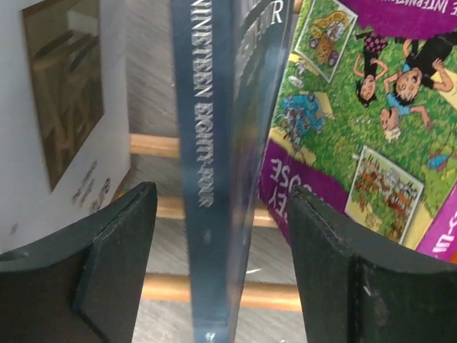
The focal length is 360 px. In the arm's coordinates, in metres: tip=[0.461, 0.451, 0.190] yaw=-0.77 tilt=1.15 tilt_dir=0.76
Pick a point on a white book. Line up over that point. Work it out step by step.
White book: pixel (2, 137)
Where the gripper would land: (219, 190)
Error right in the picture ≈ -0.069 m
Error up in the picture ≈ 0.010 m
Picture right, in the arm's axes = (cos(yaw), sin(yaw)) = (cos(-0.77), sin(-0.77)) = (0.718, -0.696)
Picture up, in the arm's axes = (-sin(yaw), cos(yaw)) = (0.696, 0.718)
Move = error right · picture right + error up · picture up = -0.069 · (0.718, -0.696) + 0.010 · (0.696, 0.718) = (-0.043, 0.055) m
New position = tip + move = (0.461, 0.451) + (-0.043, 0.055) = (0.418, 0.506) m
Length of the move = √((-0.043)² + 0.055²) = 0.070 m
Lined up before the move (within 0.02 m)? 0.070 ≥ 0.02, so no
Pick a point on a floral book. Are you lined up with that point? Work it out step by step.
Floral book: pixel (437, 61)
Where the gripper would land: (219, 190)
Error right in the picture ≈ 0.079 m
Error up in the picture ≈ 0.043 m
Picture right, in the arm's axes = (cos(yaw), sin(yaw)) = (cos(-0.77), sin(-0.77)) = (0.718, -0.696)
Picture up, in the arm's axes = (-sin(yaw), cos(yaw)) = (0.696, 0.718)
Move = error right · picture right + error up · picture up = 0.079 · (0.718, -0.696) + 0.043 · (0.696, 0.718) = (0.087, -0.024) m
New position = tip + move = (0.461, 0.451) + (0.087, -0.024) = (0.548, 0.427) m
Length of the move = √(0.087² + (-0.024)²) = 0.090 m
Lined up (within 0.02 m)? 0.090 ≥ 0.02, so no
